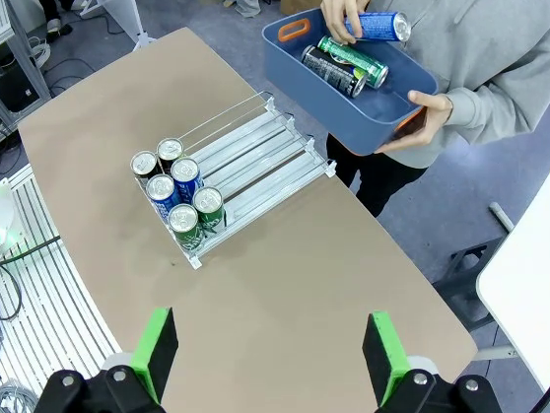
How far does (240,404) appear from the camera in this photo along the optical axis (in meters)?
0.597

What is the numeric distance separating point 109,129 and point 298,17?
0.530 m

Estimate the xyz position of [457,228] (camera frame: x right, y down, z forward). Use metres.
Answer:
(1.013, 0.113, 1.786)

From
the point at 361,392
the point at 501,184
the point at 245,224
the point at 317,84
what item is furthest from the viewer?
the point at 501,184

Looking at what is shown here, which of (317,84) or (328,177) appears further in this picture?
(328,177)

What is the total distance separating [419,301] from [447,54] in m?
0.501

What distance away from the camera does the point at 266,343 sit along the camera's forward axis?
647 millimetres

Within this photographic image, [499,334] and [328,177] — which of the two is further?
[499,334]

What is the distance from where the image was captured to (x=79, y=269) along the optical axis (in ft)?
2.206

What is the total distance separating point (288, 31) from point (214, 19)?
192.6 cm

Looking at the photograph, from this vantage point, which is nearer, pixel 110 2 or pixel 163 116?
pixel 163 116

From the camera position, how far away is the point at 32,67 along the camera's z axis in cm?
146.0

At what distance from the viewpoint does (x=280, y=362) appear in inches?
24.99

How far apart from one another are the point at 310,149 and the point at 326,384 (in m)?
0.516

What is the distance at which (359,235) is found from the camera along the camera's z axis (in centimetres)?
75.0

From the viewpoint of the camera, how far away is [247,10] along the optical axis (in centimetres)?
221.4

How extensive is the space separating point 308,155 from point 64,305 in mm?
709

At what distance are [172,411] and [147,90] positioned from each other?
77.5cm

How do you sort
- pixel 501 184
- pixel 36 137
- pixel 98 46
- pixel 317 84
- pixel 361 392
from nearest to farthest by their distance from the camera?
pixel 317 84 → pixel 361 392 → pixel 36 137 → pixel 501 184 → pixel 98 46

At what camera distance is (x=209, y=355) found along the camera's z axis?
0.630m

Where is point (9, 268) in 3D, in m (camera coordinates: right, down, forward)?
(-0.733, 0.166, 0.775)

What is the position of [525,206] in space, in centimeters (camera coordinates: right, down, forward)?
(161.6, -1.4, 188.5)

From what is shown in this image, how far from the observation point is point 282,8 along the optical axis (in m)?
2.266
